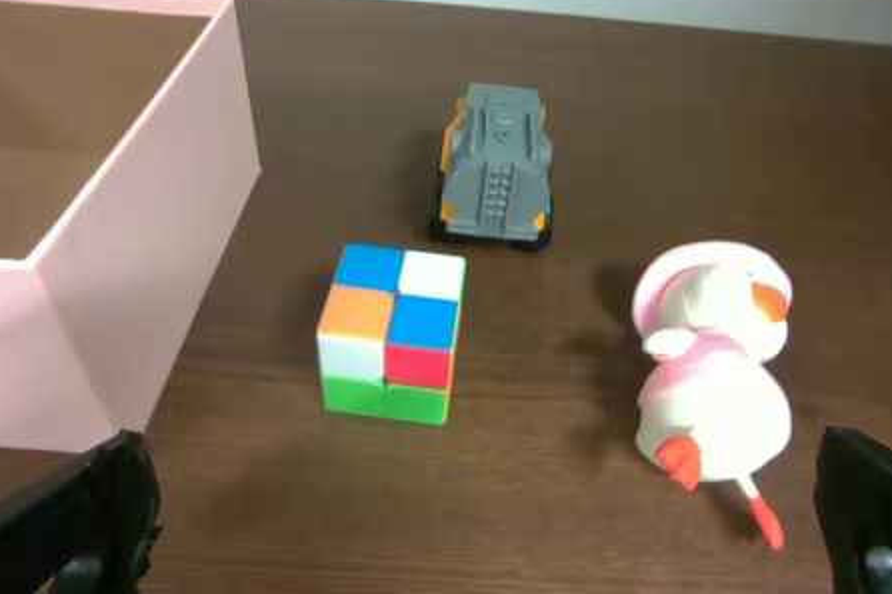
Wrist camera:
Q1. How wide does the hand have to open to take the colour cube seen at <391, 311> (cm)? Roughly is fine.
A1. Around 5 centimeters.

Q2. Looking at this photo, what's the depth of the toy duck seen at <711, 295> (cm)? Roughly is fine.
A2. Around 27 centimeters.

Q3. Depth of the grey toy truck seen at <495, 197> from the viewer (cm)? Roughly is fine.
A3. Around 30 centimeters.

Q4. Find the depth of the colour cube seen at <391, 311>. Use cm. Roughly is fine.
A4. Around 24 centimeters.

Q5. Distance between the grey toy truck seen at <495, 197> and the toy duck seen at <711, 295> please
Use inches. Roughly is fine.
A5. Around 4 inches.

